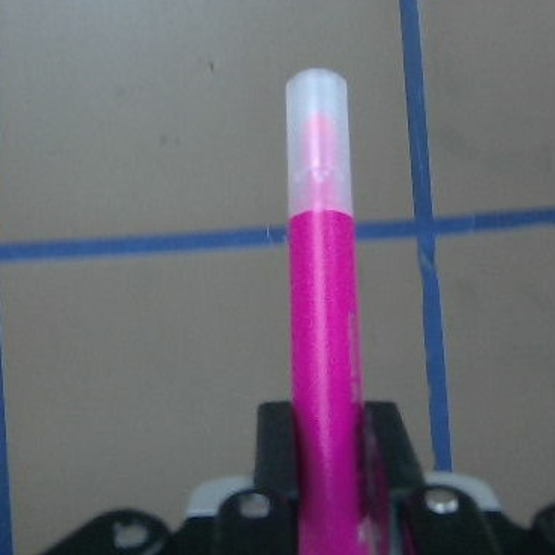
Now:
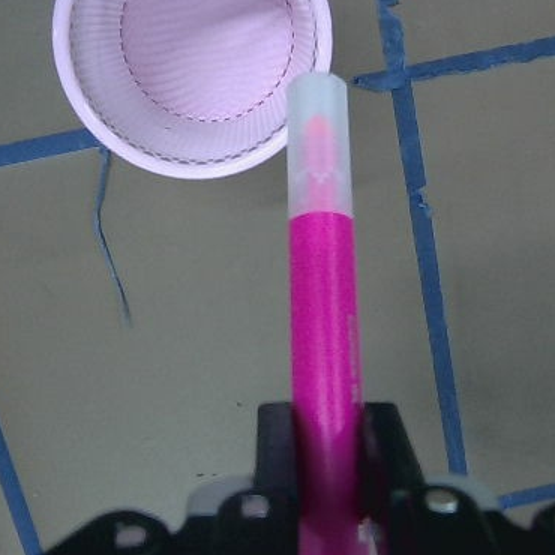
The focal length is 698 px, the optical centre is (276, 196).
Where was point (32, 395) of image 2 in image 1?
[21, 29]
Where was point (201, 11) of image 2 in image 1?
out of view
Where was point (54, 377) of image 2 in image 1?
[46, 14]
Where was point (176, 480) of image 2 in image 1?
[138, 142]
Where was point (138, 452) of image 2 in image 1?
[108, 104]
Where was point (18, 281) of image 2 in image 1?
out of view
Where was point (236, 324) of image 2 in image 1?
out of view
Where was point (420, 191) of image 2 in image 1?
out of view
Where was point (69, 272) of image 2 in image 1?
out of view
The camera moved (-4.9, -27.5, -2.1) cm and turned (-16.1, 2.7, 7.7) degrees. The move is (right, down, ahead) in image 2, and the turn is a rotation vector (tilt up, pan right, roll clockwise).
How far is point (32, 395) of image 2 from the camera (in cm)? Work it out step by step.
Match in image 1: (21, 29)
Lens distortion: small
Without the rotation = (21, 29) rotated by (16.1, -2.7, -7.7) degrees = (-85, -160)
Parallax in y = -160 - 395 = -555 px
Pixels from centre = -160 - 196 = -356 px
Depth = (focal length * move down - pixels from centre * move ahead) / parallax = (698 * (-27.5) - (-356) * (-2.1)) / (-555) = (-19195 - 747.6) / (-555) = -19942.6 / (-555) = 35.9 cm
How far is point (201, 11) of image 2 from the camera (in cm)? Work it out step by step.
Match in image 1: out of view, so can't triangulate
Depth by eye ~ 30.9 cm
